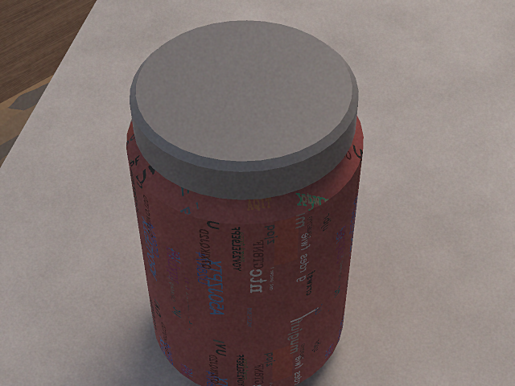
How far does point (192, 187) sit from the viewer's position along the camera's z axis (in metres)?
0.248

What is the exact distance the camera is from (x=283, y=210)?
251mm

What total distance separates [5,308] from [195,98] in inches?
5.69

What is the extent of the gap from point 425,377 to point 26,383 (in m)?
0.146

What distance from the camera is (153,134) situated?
24.7 centimetres

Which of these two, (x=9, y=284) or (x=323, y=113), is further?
(x=9, y=284)

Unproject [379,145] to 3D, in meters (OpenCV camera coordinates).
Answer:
(0.056, -0.022, 0.414)

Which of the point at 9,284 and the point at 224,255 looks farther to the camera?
the point at 9,284

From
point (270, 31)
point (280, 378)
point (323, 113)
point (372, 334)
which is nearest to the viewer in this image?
point (323, 113)

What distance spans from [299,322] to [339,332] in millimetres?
40

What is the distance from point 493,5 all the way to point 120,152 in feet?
0.731

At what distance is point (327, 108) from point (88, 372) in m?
0.145

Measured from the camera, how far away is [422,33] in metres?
0.471

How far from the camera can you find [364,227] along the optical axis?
37.9cm

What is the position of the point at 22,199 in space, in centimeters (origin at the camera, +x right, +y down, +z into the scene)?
(-10.3, 0.3, 39.1)

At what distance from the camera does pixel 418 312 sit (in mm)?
350

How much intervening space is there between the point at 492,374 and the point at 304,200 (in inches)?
4.90

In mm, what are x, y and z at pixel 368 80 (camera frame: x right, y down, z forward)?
(55, -56, 446)

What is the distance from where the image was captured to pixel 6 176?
1.315 ft

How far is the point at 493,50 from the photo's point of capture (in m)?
0.461

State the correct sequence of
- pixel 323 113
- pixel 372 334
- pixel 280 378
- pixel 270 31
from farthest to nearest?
pixel 372 334
pixel 280 378
pixel 270 31
pixel 323 113

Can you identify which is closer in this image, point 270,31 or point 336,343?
point 270,31

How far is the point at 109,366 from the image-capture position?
0.333 m
